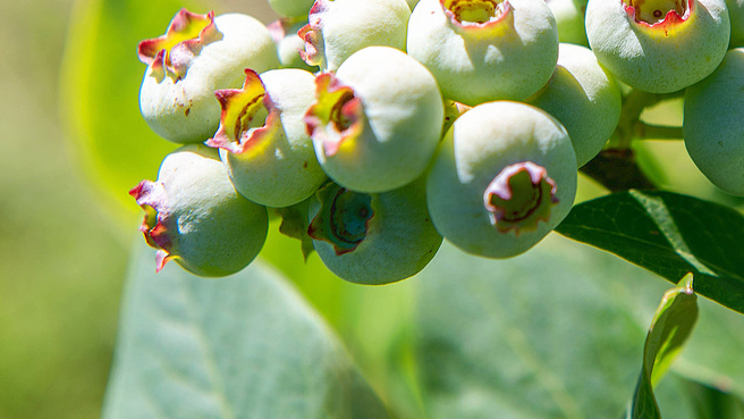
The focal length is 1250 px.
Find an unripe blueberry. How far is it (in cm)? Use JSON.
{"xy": [501, 179], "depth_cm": 8.9}
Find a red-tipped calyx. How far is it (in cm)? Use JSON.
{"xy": [154, 219], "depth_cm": 10.0}
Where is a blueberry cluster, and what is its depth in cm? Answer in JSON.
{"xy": [478, 81], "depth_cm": 9.2}
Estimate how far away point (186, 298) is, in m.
0.14
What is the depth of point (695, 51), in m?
0.10
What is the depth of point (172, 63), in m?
0.10
